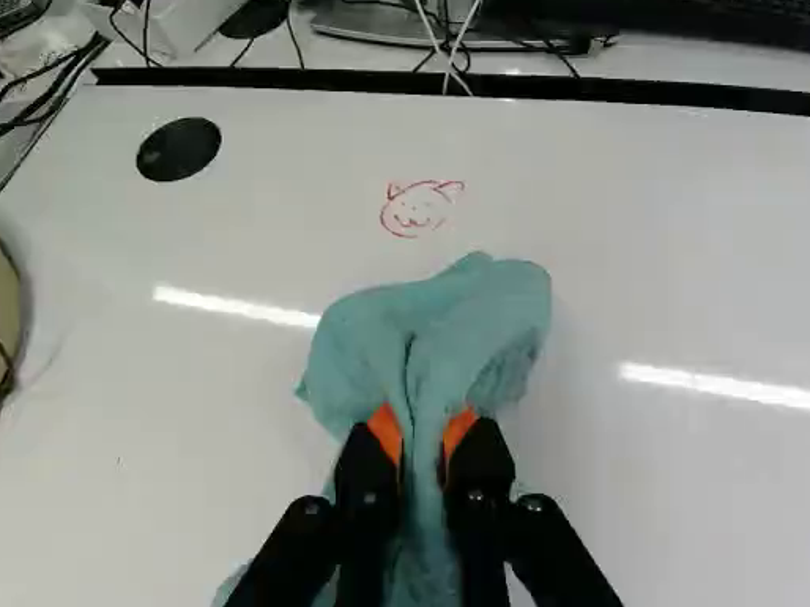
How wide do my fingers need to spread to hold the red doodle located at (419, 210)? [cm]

6.3 centimetres.

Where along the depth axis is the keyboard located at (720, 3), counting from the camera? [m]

0.357 metres.

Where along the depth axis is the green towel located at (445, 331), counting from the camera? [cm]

15.0 centimetres.

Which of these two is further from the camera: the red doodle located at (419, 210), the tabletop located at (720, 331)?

The red doodle.

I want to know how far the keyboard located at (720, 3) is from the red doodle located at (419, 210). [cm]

37.1 centimetres.

